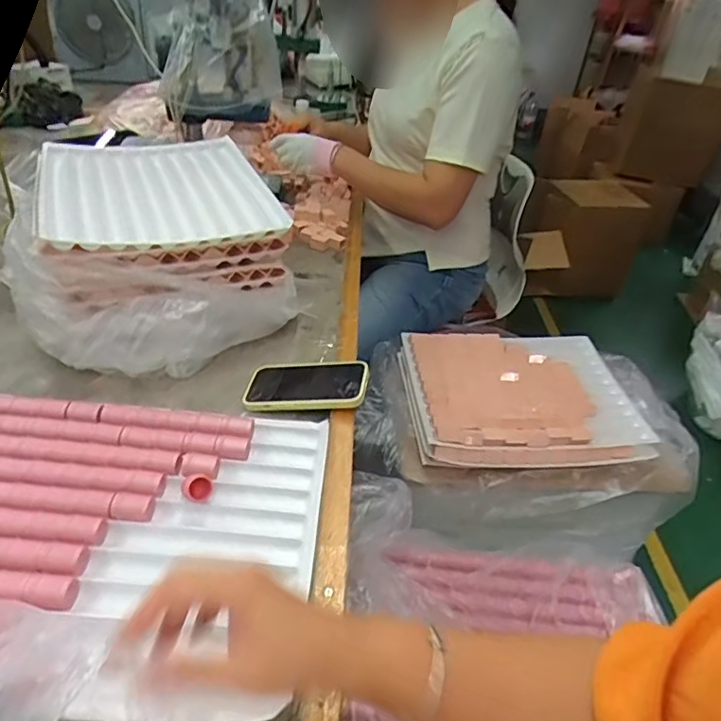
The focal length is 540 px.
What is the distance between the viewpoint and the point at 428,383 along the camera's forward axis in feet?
3.156

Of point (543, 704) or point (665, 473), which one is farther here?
point (665, 473)

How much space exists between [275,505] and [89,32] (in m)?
2.133

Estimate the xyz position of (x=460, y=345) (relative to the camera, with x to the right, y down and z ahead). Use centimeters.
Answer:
(19.9, -2.9, 107.2)

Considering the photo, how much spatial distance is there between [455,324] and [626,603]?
69.0cm

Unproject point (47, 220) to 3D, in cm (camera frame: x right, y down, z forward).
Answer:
(-38.8, -17.3, 66.6)

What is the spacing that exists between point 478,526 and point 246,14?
102.3 centimetres

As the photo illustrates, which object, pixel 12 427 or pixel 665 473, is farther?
pixel 665 473

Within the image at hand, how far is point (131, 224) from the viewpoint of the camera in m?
0.699

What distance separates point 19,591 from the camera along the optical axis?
0.427m

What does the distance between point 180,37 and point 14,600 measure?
988mm

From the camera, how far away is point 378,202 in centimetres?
109.0

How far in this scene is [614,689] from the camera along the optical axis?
29.9 centimetres

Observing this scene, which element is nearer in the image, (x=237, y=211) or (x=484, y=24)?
(x=237, y=211)

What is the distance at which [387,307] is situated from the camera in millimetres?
1107

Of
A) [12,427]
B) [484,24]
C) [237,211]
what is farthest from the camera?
[484,24]

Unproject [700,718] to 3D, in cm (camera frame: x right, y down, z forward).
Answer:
(16.0, 16.8, 25.2)

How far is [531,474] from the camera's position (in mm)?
873

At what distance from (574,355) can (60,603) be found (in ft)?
3.133

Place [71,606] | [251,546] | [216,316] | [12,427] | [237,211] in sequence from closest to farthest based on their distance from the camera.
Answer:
1. [71,606]
2. [251,546]
3. [12,427]
4. [216,316]
5. [237,211]

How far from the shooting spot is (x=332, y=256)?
3.337ft

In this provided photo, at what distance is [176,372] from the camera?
27.14 inches

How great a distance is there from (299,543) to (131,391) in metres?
0.317
